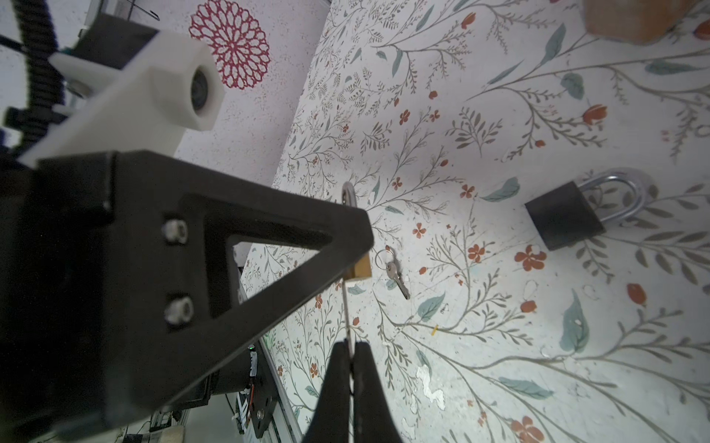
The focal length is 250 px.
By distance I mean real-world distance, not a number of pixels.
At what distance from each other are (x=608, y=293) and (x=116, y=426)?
20.7 centimetres

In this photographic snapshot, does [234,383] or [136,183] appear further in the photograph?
[234,383]

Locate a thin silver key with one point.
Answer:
(346, 314)

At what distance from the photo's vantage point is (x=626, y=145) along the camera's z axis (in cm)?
14.3

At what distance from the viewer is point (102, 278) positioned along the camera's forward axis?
2.45 inches

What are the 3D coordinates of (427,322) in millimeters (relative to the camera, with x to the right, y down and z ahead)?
(63, 85, 210)

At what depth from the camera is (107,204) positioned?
0.065m

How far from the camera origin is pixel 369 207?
1.005ft

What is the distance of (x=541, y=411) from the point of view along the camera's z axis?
0.143 meters

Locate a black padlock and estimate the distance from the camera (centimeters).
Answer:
(564,214), 14.7 centimeters

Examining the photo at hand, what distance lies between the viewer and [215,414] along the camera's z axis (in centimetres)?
53.6

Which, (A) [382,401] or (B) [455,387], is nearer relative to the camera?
(A) [382,401]

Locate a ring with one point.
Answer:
[395,271]

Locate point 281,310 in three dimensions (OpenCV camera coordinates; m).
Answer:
(-0.022, 0.028, 0.077)

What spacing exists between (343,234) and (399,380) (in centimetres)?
18.5

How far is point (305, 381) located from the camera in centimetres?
32.1

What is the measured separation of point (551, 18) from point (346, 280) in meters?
0.248

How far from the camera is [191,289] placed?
72 mm

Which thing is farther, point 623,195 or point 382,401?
point 623,195

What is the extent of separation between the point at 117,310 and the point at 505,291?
199mm
